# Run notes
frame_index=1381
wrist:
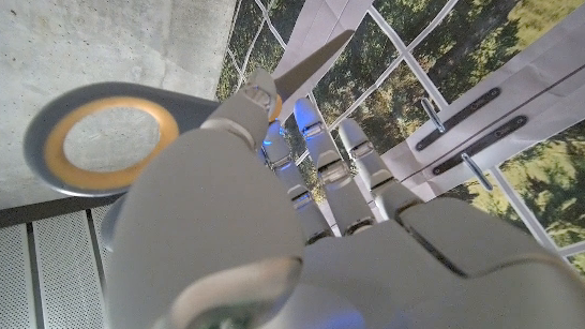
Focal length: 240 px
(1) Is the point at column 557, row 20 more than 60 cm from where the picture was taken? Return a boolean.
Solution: false
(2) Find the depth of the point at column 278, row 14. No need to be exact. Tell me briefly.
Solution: Looks like 66 cm.
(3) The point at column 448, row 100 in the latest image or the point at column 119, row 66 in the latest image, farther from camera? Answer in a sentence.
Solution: The point at column 119, row 66 in the latest image sits farther back.
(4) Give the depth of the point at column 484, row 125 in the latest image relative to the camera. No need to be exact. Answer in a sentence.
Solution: The point at column 484, row 125 in the latest image sits about 34 cm away.
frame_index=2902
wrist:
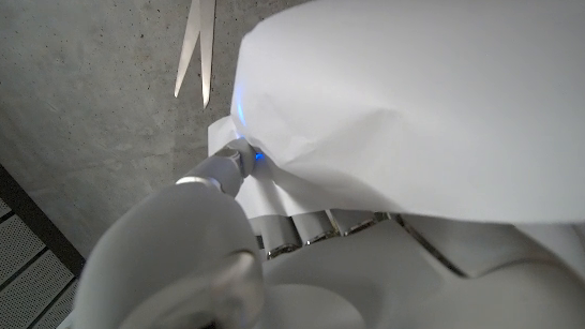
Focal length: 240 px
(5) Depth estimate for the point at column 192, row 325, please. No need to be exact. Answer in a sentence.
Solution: The point at column 192, row 325 sits about 4 cm away.
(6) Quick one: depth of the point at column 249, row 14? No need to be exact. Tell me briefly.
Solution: Roughly 71 cm.
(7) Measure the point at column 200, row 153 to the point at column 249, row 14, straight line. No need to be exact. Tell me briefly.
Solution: 48 cm
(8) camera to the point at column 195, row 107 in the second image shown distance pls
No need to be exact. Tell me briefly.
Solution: Somewhere near 84 cm.
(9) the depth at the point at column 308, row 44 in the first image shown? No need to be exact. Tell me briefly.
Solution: 60 cm.
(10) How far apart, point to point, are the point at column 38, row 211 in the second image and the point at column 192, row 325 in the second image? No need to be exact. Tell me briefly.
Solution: roughly 154 cm
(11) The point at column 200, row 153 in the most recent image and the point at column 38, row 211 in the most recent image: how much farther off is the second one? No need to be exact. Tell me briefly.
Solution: 15 cm farther.
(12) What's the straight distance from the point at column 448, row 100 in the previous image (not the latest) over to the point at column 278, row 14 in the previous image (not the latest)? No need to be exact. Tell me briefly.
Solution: Looks like 49 cm.
